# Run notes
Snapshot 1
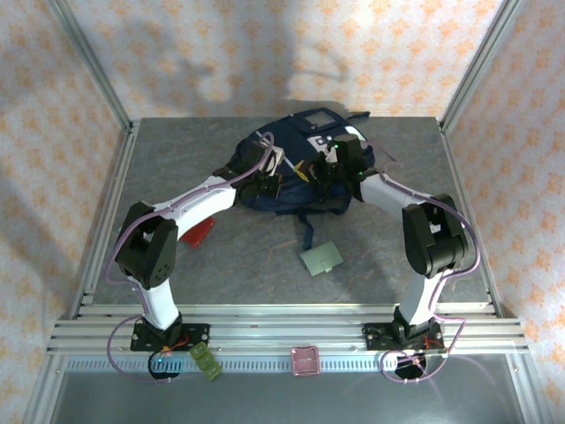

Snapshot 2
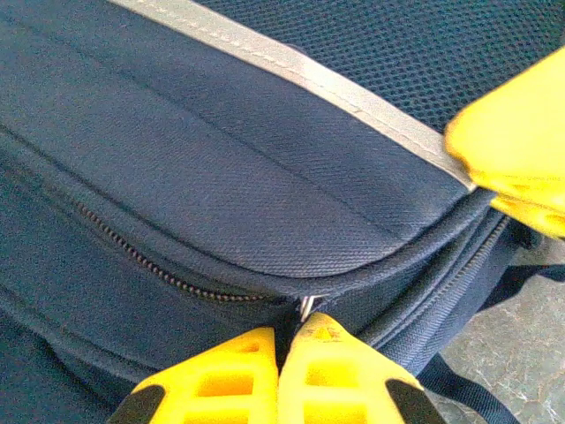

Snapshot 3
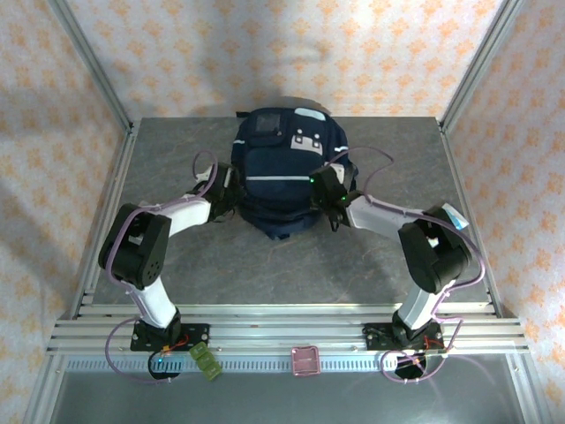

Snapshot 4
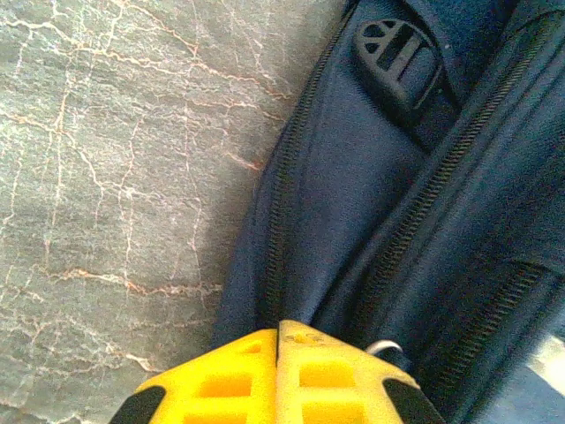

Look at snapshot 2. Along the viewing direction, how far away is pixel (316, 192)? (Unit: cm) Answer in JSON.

{"answer_cm": 9.2}

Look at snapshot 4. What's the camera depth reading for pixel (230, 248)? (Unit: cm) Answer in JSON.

{"answer_cm": 13.2}

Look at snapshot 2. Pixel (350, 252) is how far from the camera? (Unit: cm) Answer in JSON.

{"answer_cm": 8.4}

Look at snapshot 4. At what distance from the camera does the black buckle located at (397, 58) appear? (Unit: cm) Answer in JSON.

{"answer_cm": 14.4}

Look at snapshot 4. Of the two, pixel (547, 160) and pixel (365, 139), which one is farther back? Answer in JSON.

{"answer": "pixel (365, 139)"}

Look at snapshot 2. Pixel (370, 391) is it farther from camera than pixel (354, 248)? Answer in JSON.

{"answer": false}

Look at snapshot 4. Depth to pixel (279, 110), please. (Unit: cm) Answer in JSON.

{"answer_cm": 14.5}

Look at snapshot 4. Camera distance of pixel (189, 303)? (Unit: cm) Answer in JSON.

{"answer_cm": 12.3}

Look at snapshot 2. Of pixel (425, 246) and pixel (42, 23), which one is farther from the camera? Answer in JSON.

{"answer": "pixel (42, 23)"}

